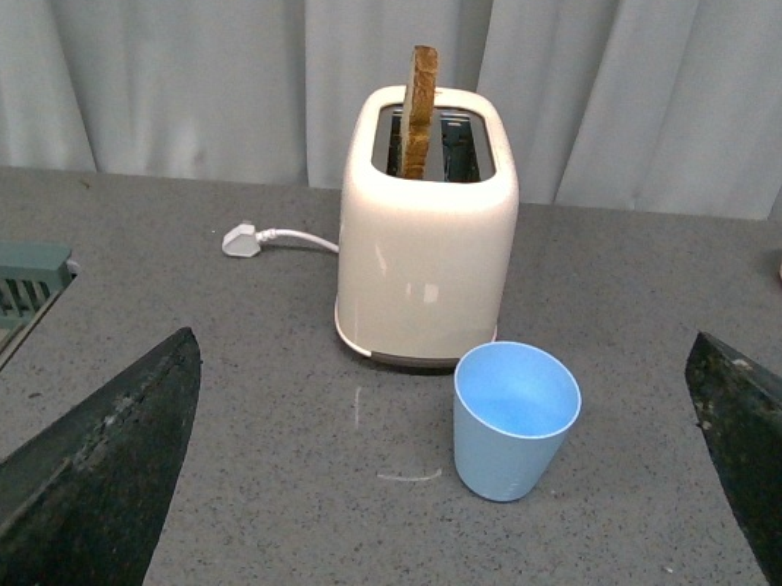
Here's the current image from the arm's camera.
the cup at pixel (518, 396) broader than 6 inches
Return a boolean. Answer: false
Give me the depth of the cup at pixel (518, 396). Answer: 16.1 inches
